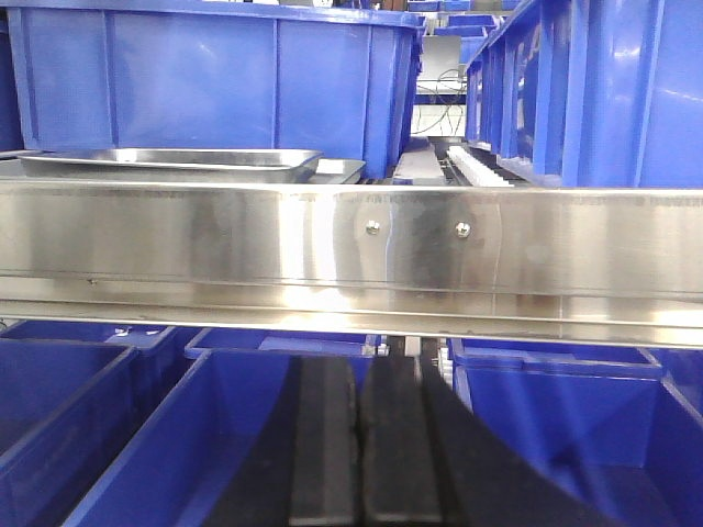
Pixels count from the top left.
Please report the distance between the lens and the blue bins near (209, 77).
Roughly 59.5 centimetres
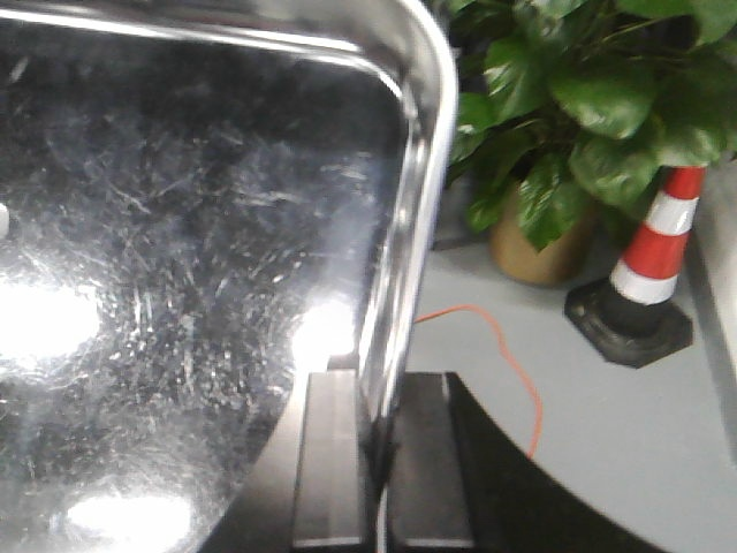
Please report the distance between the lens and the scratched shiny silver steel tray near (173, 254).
Roughly 15.9 centimetres
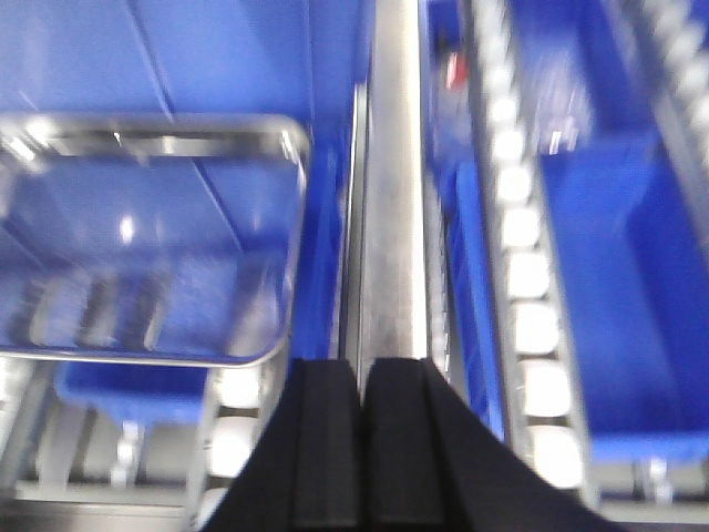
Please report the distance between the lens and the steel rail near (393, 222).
Roughly 30.8 centimetres
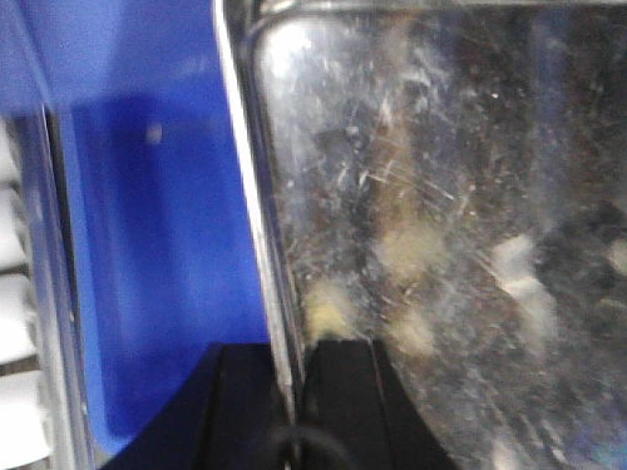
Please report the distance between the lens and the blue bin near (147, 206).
Roughly 72.3 centimetres
